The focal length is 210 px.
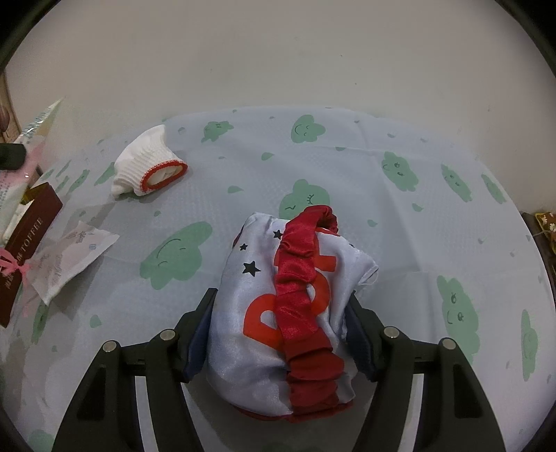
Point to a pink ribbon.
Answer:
(14, 268)

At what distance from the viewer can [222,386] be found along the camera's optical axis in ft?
0.23

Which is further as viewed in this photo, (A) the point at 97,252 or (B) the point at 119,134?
(B) the point at 119,134

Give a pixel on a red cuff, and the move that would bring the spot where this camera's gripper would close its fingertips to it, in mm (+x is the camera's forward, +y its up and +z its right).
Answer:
[149, 170], offset (42, 98, -121)

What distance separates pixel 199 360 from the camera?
0.246 ft

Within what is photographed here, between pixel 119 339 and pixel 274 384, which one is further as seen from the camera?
pixel 119 339

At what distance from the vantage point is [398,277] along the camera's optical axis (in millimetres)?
122

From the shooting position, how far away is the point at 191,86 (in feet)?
0.92

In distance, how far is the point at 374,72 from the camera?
227 mm

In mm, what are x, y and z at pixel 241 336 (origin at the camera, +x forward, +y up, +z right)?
(81, -42, -14)

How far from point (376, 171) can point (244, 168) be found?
13.5 centimetres

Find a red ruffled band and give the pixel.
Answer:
[288, 306]

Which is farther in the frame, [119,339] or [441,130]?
[441,130]

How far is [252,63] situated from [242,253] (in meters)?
0.30

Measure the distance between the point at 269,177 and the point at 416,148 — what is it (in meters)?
0.21

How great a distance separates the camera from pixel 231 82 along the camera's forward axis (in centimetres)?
27.6

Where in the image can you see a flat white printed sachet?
[70,257]

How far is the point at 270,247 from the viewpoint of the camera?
0.374ft

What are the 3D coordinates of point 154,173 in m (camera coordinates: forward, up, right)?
(0.173, 0.059, -0.116)

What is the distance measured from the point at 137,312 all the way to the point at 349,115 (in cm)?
34.8

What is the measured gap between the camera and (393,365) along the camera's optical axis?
0.06m
